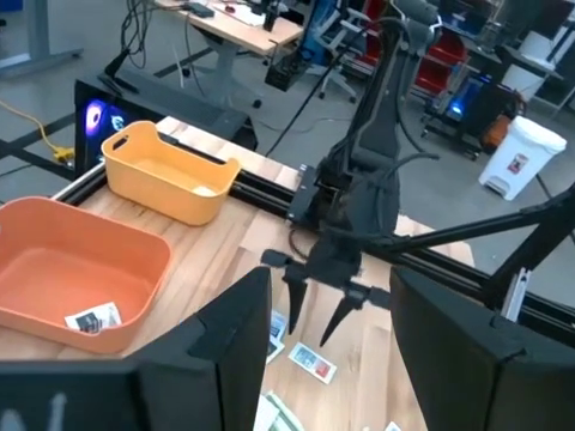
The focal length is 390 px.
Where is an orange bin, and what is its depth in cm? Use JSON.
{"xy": [48, 261], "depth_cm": 49.7}
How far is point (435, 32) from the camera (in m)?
0.56
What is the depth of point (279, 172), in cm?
85.1
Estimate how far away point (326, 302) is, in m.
0.61
